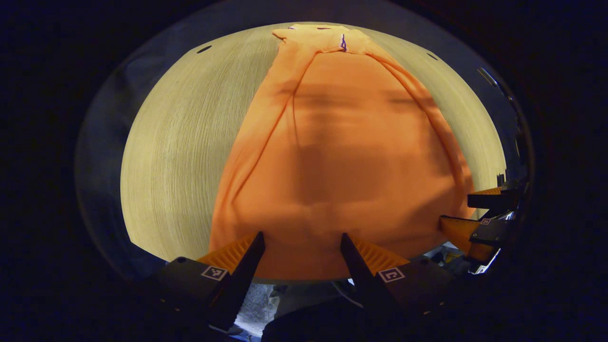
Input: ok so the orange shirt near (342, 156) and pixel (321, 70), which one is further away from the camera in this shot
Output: Pixel (321, 70)
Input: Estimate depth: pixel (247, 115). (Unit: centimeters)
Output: 16.5 centimeters
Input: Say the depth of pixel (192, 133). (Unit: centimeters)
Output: 16.5 centimeters
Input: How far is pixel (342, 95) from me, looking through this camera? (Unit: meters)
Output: 0.168 meters
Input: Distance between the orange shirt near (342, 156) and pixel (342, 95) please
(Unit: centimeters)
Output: 9.7 centimeters
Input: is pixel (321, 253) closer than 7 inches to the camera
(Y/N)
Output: Y
